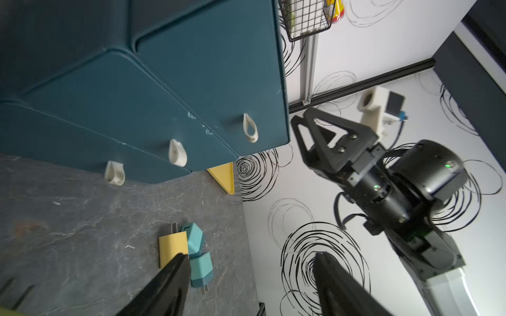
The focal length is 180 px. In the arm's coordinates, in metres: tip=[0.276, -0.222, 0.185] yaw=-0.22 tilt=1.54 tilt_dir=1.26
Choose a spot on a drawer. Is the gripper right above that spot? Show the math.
Drawer: pixel (213, 54)
Where the gripper would land: (8, 308)
Error right in the image ~ -0.090 m, ignoring height (the point only appears right of the landing spot because of the viewpoint)
Error up in the image ~ 0.058 m
Image right, in the arm's axes = (cos(yaw), sin(yaw)) = (cos(-0.22), sin(-0.22)) = (0.976, -0.218)
Image up, in the arm's axes = (-sin(yaw), cos(yaw)) = (0.218, 0.976)
Move = error right * image right + error up * image up = -0.090 * (0.976, -0.218) + 0.058 * (0.218, 0.976) = (-0.075, 0.076) m
Target = tip + move = (0.276, -0.222) + (-0.075, 0.076) = (0.201, -0.146) m
Distance to move = sqrt((-0.075)**2 + 0.076**2) = 0.107 m
Lined up (within 0.02 m)? 0.107 >= 0.02, so no
